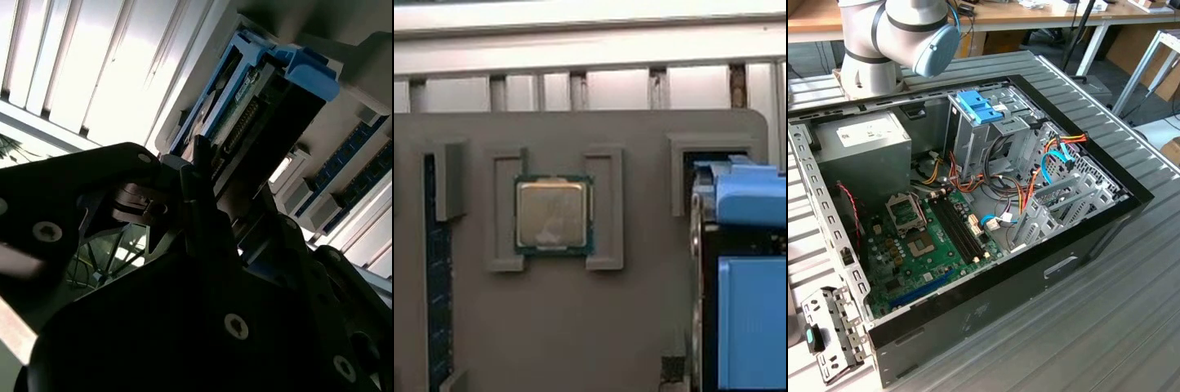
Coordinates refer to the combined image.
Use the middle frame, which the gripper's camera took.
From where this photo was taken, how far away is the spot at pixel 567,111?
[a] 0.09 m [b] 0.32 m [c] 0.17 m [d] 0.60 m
b
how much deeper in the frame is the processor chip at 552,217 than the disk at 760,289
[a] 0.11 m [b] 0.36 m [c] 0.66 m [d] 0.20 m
d
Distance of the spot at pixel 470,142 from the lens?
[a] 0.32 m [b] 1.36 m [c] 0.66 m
a
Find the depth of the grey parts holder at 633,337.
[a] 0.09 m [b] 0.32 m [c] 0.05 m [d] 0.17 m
b
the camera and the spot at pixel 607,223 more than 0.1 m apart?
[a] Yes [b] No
a
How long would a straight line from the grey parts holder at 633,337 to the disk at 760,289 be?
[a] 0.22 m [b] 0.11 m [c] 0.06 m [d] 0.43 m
a
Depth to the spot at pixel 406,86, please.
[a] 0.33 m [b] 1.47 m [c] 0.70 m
a
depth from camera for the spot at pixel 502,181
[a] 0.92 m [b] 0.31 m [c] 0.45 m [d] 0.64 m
b
